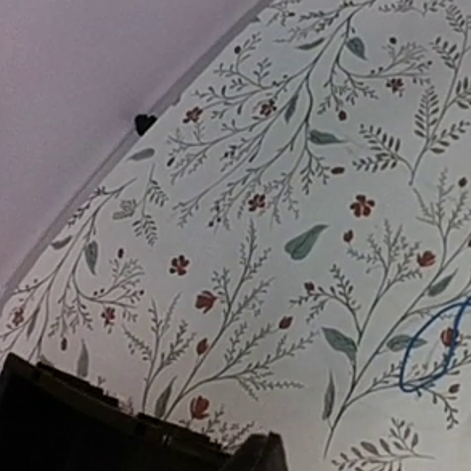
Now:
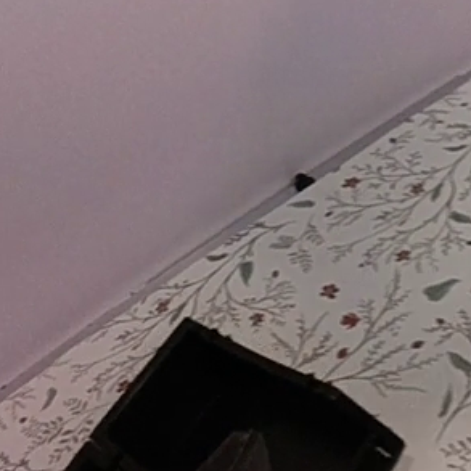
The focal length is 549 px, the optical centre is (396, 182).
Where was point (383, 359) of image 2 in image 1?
[248, 348]
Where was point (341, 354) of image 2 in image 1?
[201, 348]
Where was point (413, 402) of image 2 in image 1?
[291, 402]
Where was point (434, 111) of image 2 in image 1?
[285, 2]
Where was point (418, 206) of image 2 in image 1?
[270, 131]
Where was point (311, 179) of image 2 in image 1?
[152, 119]
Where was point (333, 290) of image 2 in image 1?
[183, 263]
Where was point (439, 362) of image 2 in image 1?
[315, 344]
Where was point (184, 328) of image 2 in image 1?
[8, 370]
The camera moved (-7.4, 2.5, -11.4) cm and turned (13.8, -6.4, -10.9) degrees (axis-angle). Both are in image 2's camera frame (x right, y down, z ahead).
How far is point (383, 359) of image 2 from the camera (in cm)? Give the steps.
Match in image 1: (248, 348)
Lens distortion: too large to triangulate
Depth by eye ≈ 42.0 cm
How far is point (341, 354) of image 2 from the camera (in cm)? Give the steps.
Match in image 1: (201, 348)
Lens distortion: too large to triangulate
Depth by eye ≈ 43.0 cm
